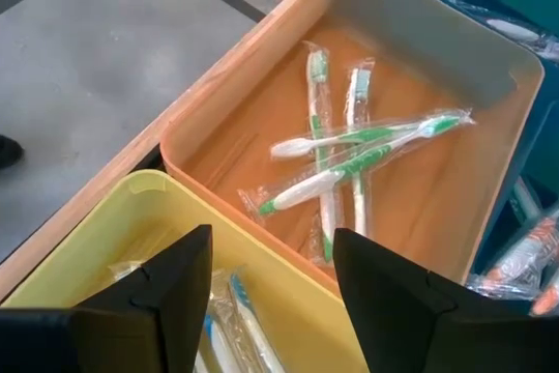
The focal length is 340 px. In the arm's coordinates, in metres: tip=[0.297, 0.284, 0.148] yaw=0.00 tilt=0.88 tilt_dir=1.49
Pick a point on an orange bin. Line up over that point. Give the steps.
Orange bin: at (451, 65)
Going straight down, the gripper lands at: (244, 312)
Offset right in the picture ≈ 0.182 m
Offset up in the picture ≈ 0.205 m
Picture right, in the arm's axes = (cos(yaw), sin(yaw)) = (cos(0.00), sin(0.00)) = (1.000, 0.000)
Picture up, in the arm's axes = (-sin(yaw), cos(yaw)) = (0.000, 1.000)
Move = offset right × picture right + offset up × picture up = 0.182 × (1.000, 0.000) + 0.205 × (0.000, 1.000) = (0.182, 0.205) m
New position = tip + move = (0.297, 0.284) + (0.182, 0.205) = (0.479, 0.489) m
Length of the move = √(0.182² + 0.205²) = 0.274 m
Lined up already (within 0.02 m)? 0.274 ≥ 0.02, so no
